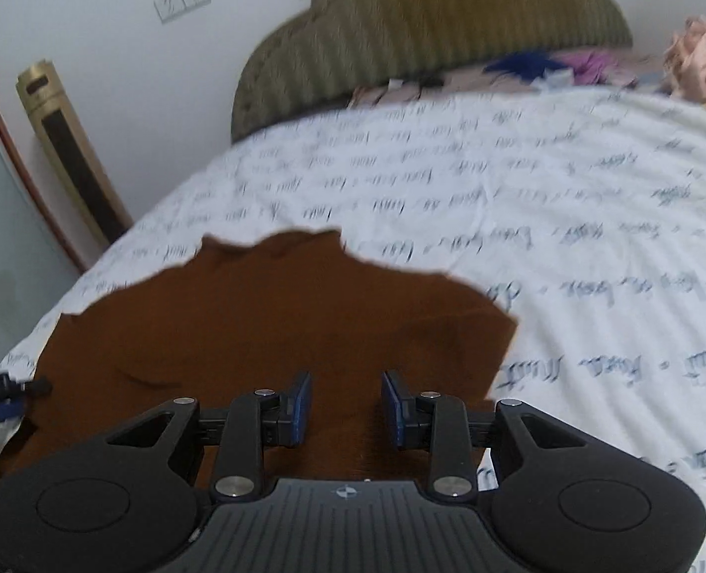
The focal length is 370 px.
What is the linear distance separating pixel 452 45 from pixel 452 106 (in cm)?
86.1

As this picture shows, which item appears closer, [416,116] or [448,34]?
[416,116]

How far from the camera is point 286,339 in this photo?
0.266 m

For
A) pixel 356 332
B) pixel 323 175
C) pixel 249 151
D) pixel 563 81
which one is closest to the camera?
pixel 356 332

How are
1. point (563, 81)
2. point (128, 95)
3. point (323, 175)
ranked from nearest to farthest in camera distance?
point (323, 175)
point (563, 81)
point (128, 95)

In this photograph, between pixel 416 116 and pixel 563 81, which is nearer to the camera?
pixel 416 116

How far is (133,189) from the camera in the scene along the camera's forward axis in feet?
3.500

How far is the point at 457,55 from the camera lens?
1.133 meters

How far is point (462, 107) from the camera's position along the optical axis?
50.4 centimetres

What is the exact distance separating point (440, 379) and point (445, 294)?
78mm

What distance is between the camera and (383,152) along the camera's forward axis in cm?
48.4

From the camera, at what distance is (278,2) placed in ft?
2.997

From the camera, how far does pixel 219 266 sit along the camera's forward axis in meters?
0.360

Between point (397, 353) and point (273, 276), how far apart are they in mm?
149

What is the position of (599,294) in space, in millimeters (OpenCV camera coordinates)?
(170, 5, 215)

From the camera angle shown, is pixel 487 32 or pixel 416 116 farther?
pixel 487 32

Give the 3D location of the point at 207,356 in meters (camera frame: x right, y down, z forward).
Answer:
(-0.114, 0.054, 0.271)

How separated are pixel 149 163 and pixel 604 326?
1.264 meters

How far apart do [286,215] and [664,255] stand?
1.227 feet

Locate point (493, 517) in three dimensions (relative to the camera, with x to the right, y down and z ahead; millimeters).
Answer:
(23, 37, 48)

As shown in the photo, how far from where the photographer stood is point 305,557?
0.041 m

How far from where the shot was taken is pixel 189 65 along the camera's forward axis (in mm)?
932

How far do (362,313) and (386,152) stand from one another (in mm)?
301
